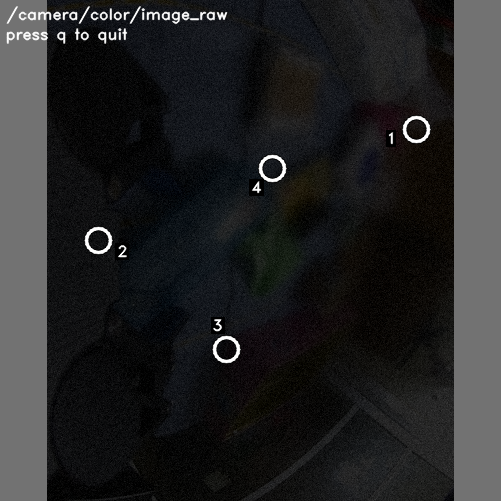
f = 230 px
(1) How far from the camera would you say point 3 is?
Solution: Roughly 0.323 m
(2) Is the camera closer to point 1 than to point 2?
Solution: No
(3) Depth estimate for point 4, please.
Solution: Roughly 0.206 m
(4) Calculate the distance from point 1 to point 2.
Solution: Roughly 0.548 m
